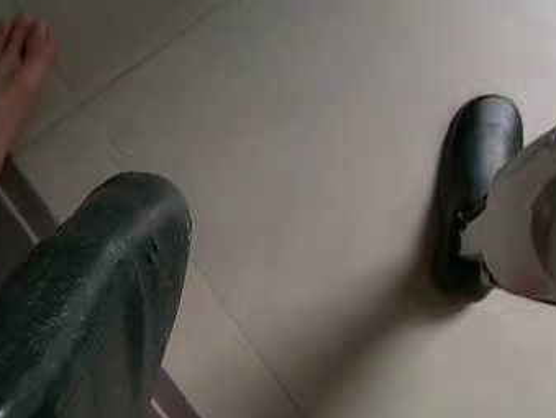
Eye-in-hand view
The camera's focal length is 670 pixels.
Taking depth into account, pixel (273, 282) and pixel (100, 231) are 23.5 inches apart.
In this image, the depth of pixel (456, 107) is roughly 25.0 inches.
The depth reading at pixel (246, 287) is 26.7 inches.
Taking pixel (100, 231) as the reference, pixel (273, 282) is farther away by 23.3 inches.
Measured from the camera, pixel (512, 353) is 25.3 inches away.
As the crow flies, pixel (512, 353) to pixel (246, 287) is 10.7 inches.
